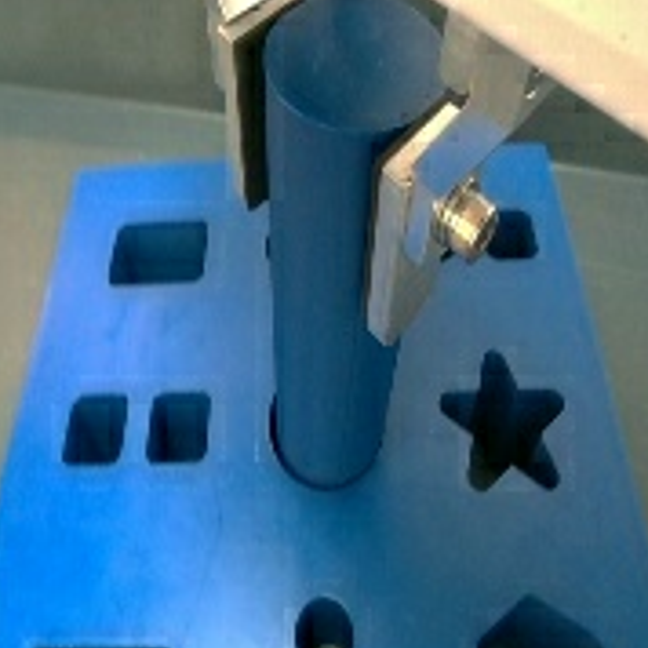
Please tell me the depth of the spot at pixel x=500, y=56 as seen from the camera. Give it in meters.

Around 0.093 m.

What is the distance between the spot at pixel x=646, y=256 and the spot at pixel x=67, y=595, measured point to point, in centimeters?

My estimate is 30.4 cm.

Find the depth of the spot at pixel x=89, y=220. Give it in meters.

It's roughly 0.264 m from the lens.

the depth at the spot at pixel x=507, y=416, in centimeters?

Roughly 22.8 cm from the viewpoint.

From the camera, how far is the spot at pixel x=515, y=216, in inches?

10.3 in from the camera.

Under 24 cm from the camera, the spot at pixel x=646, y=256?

No

